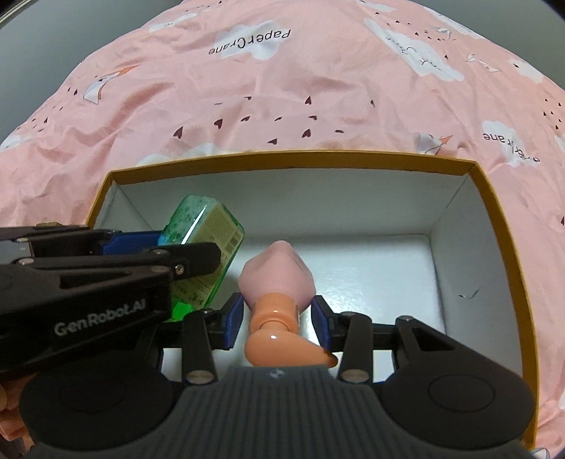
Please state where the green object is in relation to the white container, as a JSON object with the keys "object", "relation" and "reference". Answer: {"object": "green object", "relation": "in", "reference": "white container"}
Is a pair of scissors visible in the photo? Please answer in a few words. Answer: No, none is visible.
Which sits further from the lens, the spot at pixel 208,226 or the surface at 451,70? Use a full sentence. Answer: Measured from the camera, the farther of the surface at 451,70 and the spot at pixel 208,226 is the surface at 451,70.
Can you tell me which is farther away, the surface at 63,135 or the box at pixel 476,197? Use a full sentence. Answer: Ranking the surface at 63,135 and the box at pixel 476,197 by depth, the farther comes out as the surface at 63,135.
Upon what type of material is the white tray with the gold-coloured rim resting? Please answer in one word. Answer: Fabric
